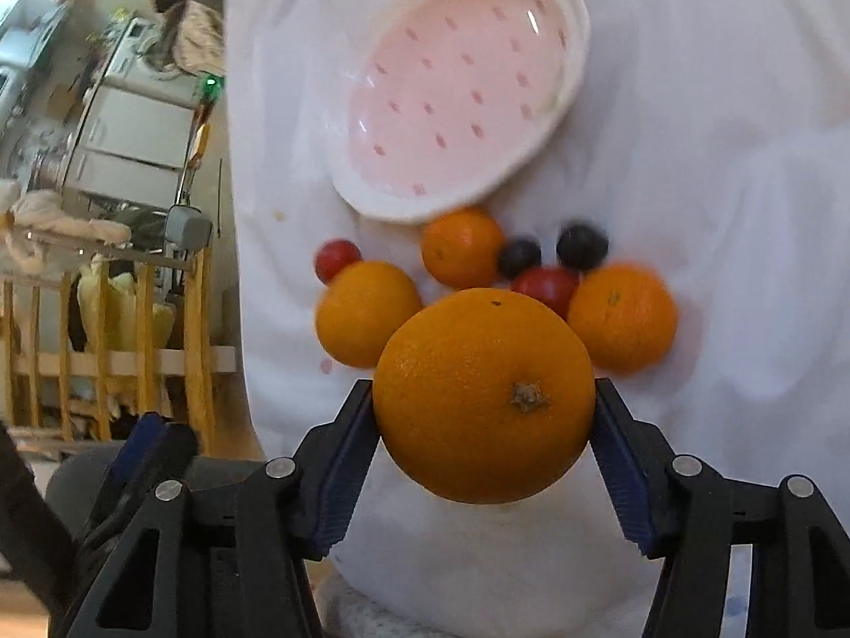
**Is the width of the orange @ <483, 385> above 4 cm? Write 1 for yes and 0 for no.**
1

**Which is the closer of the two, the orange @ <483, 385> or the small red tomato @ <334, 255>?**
orange

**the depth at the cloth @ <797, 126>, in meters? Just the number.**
0.136

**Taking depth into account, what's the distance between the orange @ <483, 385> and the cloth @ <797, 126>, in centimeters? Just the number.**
17.6

